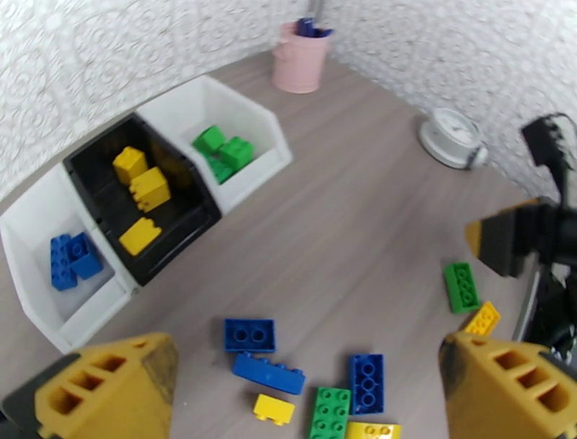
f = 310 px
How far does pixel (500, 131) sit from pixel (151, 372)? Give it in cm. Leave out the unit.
70.2

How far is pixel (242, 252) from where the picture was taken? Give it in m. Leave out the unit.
0.331

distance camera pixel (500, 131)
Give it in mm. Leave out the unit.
534

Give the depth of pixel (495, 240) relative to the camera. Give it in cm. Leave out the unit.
21.8

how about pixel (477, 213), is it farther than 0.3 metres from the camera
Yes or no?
yes

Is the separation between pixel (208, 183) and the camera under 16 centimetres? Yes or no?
no

